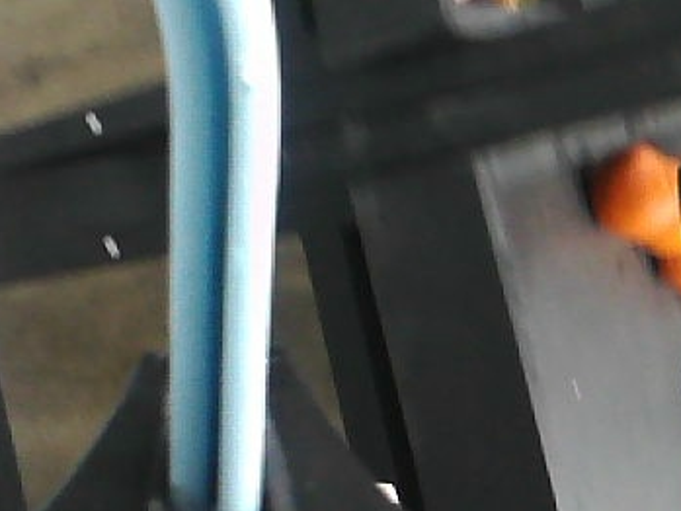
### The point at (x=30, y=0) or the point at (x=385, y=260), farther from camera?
the point at (x=30, y=0)

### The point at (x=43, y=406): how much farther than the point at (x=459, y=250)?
43.2 cm

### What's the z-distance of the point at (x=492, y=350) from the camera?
74.9 cm

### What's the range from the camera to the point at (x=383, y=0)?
77.3 cm

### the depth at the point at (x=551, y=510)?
75.0 cm

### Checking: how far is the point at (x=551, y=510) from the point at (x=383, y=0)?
40.6 cm

